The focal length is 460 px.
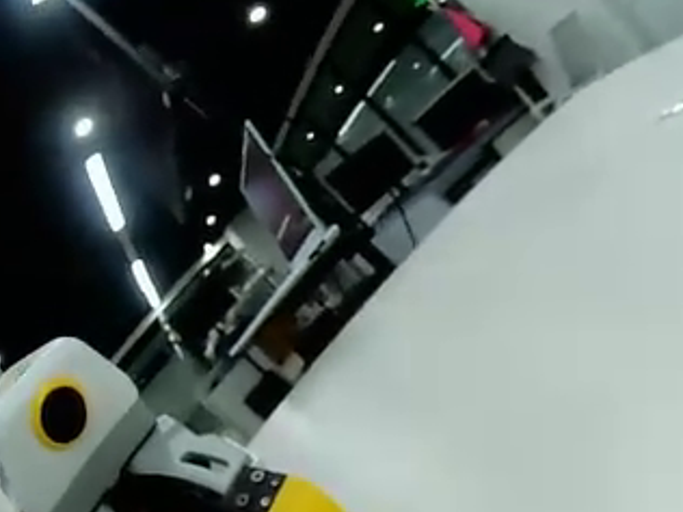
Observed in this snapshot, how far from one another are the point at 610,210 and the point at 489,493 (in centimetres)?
21.6

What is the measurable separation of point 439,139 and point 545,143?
298.8 cm

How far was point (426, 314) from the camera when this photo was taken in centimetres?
40.0

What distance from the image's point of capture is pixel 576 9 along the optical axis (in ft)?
5.71

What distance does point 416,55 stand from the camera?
3.59 metres

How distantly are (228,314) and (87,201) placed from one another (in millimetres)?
1625

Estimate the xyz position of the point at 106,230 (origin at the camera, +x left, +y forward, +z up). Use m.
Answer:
(2.153, 3.835, 0.357)

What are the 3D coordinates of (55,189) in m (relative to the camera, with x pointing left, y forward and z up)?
(2.096, 2.874, 0.626)

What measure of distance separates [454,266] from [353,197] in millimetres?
2381

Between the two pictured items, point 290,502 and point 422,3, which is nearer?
point 290,502

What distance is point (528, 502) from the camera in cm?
12.7

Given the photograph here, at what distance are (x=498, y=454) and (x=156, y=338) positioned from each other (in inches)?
222.44

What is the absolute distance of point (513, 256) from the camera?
1.140 ft

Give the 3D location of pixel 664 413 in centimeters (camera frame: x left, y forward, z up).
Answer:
(-10.0, 11.0, -4.4)

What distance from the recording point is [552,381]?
0.571 ft

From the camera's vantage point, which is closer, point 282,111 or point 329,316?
point 329,316

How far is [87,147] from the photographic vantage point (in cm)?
280.5

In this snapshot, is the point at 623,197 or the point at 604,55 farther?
the point at 604,55

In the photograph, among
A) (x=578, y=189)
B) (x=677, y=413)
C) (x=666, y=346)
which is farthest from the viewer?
(x=578, y=189)

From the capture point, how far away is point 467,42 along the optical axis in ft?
7.40

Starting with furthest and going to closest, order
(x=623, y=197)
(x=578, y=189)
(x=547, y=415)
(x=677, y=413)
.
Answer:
(x=578, y=189) > (x=623, y=197) > (x=547, y=415) > (x=677, y=413)

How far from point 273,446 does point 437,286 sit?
0.25 metres

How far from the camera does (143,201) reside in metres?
4.01
